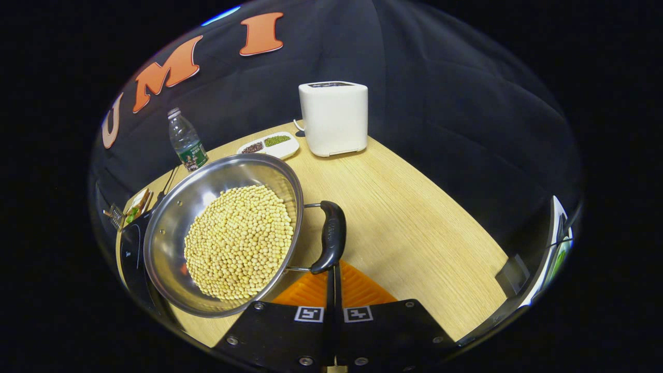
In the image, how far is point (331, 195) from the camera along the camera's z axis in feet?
0.798

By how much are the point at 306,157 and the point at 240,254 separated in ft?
0.788

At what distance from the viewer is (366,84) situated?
0.550m

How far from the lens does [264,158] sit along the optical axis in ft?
0.744

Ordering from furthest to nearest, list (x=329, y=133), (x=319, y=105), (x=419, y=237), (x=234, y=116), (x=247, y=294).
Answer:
(x=234, y=116)
(x=329, y=133)
(x=319, y=105)
(x=419, y=237)
(x=247, y=294)

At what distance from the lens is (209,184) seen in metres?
0.229

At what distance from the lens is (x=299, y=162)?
318 millimetres

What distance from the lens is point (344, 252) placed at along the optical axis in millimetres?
173

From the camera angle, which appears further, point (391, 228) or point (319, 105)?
point (319, 105)

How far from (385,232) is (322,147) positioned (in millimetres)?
198

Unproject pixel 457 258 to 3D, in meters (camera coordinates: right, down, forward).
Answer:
(0.152, 0.093, 0.143)

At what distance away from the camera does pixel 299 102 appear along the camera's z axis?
53.5 centimetres

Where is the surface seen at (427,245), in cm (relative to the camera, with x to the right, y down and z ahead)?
(11.4, 7.5, 16.4)

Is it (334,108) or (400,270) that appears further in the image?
(334,108)

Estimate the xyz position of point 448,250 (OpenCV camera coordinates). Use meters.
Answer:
(0.142, 0.083, 0.154)

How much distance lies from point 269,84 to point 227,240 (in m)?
0.568

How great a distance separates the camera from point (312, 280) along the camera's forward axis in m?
0.106

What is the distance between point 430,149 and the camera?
57.0cm

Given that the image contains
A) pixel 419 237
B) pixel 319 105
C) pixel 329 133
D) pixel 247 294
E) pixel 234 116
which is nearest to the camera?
pixel 247 294

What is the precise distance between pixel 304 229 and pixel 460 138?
2.000 feet

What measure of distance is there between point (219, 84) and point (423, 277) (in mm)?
735

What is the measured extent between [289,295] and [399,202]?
0.192m

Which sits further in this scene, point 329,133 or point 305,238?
point 329,133
